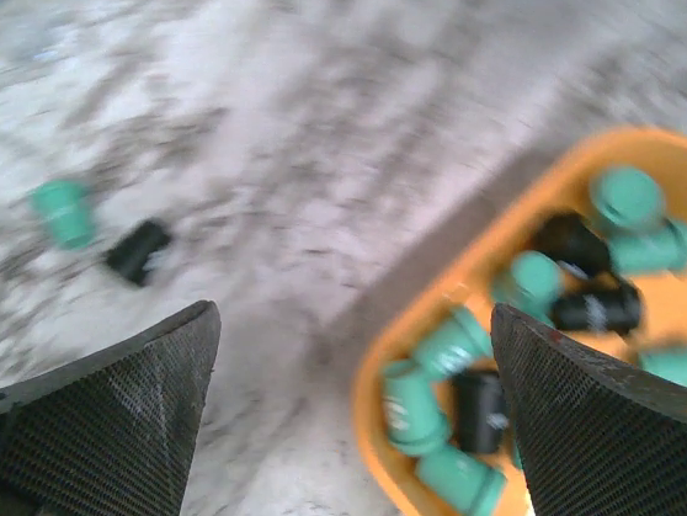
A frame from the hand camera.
Is the distance from the camera to the teal capsule seen at (63, 211) smaller than the distance from the camera to point (172, 448)?
=> no
Which is the far one, point (15, 352) or the basket seen at (372, 391)?
=> point (15, 352)
For this image, determine the depth of the black capsule seen at (137, 250).
=> 31.0 cm
Calculate the distance from the black capsule seen at (137, 250) to the basket seen at (372, 391).
=> 17.5 cm
Q: distance between point (172, 448) and the coffee capsules seen at (457, 339)?
=> 18.6 cm
